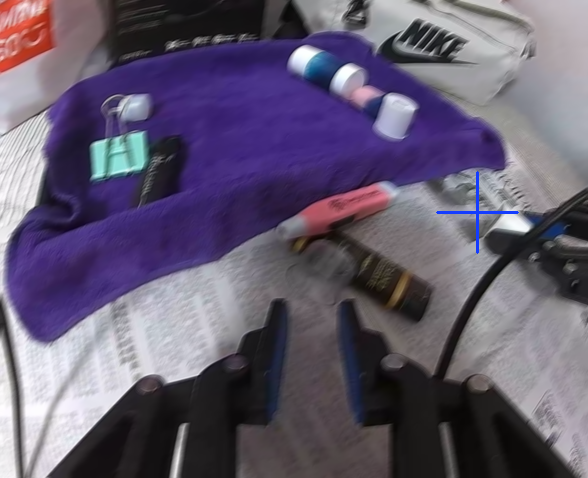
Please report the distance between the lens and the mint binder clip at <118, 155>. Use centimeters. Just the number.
15.7
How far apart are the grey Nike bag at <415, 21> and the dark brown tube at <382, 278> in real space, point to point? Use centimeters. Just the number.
34.0
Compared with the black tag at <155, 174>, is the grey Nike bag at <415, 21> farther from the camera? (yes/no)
Yes.
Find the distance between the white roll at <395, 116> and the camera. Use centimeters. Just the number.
20.6
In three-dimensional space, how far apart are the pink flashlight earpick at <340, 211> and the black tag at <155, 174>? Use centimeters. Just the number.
10.8
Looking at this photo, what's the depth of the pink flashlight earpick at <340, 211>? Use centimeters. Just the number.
14.6
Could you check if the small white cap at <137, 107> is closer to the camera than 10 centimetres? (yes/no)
No.
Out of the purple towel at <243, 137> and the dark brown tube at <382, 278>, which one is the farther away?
purple towel
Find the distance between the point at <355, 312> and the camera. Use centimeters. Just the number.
10.7
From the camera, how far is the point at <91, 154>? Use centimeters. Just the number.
16.9
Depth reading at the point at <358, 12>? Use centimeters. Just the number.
26.4
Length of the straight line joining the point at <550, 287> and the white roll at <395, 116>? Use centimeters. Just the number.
18.8
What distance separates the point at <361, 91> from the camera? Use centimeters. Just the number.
23.4
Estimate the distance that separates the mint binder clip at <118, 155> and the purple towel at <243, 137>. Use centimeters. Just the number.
9.1
